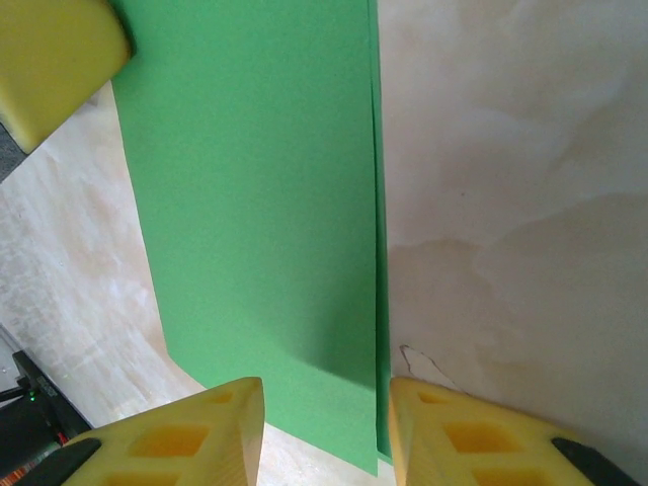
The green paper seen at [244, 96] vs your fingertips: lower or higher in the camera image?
Higher.

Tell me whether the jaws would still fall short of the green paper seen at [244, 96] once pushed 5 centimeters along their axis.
Nope.

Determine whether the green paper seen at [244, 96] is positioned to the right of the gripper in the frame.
Nope.

